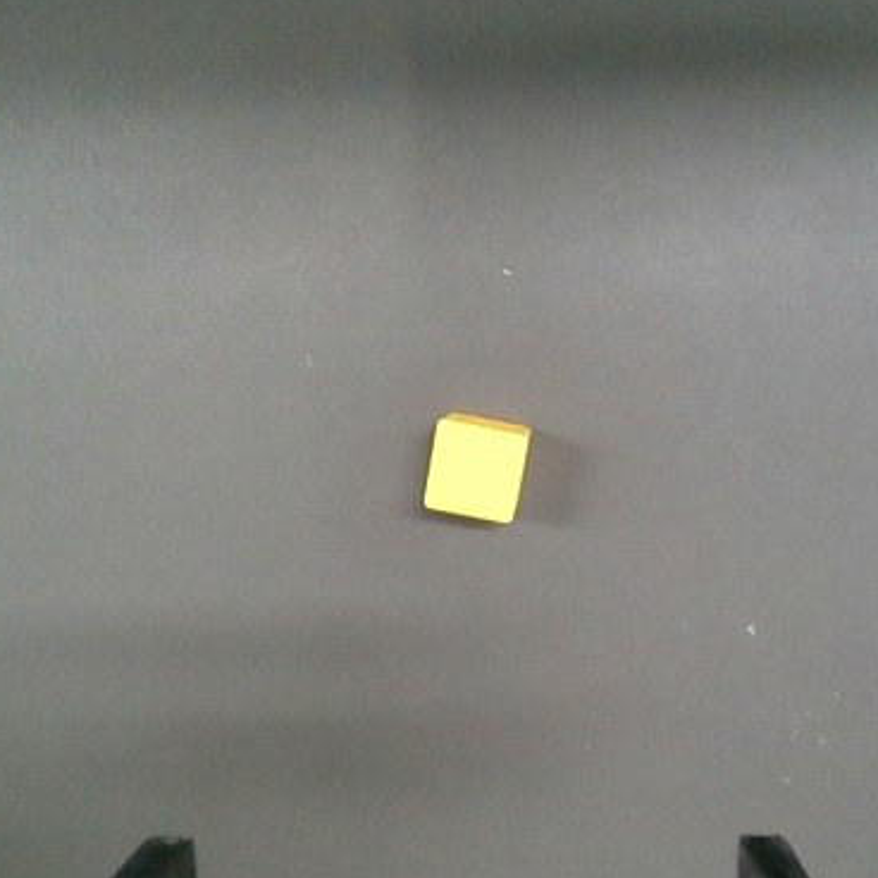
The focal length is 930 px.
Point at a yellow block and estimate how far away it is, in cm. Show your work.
Location: (480, 454)
Edges: (467, 517), (486, 419)
Size in pixels = √((486 − 467)² + (517 − 419)²) = 100 px
True size ≈ 5.4 cm
Distance from the camera = focal length × true size ÷ size in pixels = 930 × 5.4 ÷ 100 = 50.2 cm
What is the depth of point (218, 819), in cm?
60.6
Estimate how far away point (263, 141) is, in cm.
52.4
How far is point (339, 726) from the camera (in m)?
0.588
